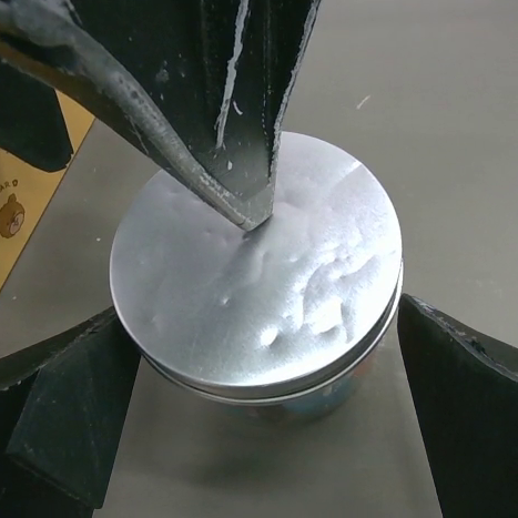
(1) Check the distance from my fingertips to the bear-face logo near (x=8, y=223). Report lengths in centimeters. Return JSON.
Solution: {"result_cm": 13.6}
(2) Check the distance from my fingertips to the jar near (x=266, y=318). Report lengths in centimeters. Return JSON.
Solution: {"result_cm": 4.6}
